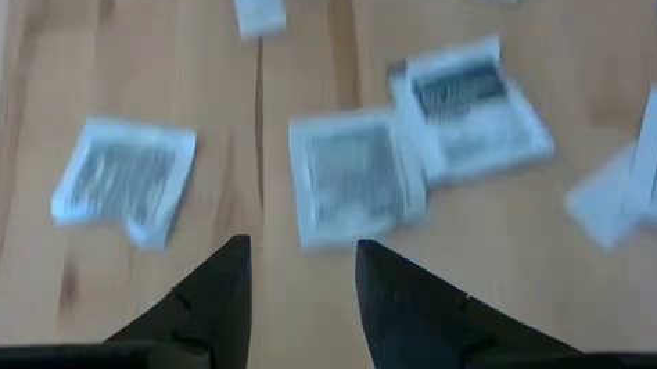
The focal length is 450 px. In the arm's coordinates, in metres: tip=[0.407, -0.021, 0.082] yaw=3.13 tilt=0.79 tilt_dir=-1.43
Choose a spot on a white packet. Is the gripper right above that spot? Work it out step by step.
White packet: pixel (361, 190)
Spot straight below the gripper: (321, 302)
Error right in the image ≈ 0.018 m
Error up in the image ≈ 0.042 m
Image right, in the arm's axes = (cos(yaw), sin(yaw)) = (cos(3.13), sin(3.13)) = (-1.000, 0.012)
Image up, in the arm's axes = (-sin(yaw), cos(yaw)) = (-0.012, -1.000)
Move = error right × image right + error up × image up = 0.018 × (-1.000, 0.012) + 0.042 × (-0.012, -1.000) = (-0.019, -0.042) m
Goal = tip + move = (0.407, -0.021) + (-0.019, -0.042) = (0.388, -0.063) m
Distance to move = √((-0.019)² + (-0.042)²) = 0.046 m
Lined up (within 0.02 m)? 0.046 ≥ 0.02, so no
